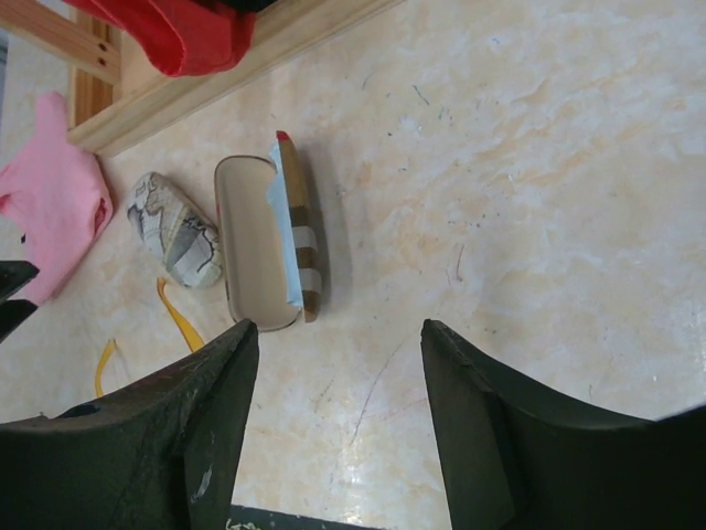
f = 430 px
Quick one: depth of pixel (132, 378)? I need it in centimetres. A rough figure will do.
47cm

Quick one: depth of pixel (527, 430)? I need it in centimetres. A rough figure will do.
7cm

Quick one: depth of pixel (586, 361)? I need it in centimetres. A rough figure will do.
27cm

Quick one: depth of pixel (393, 208)? I need it in centimetres. A rough figure will do.
35cm

Quick one: depth of pixel (302, 35)? I need it in centimetres. A rough figure will do.
39cm

Quick one: depth of pixel (23, 89)? I need it in centimetres. A rough figure will do.
70cm

need distance pixel (302, 35) to pixel (23, 89)
I need it in centimetres. A rough figure will do.
58cm

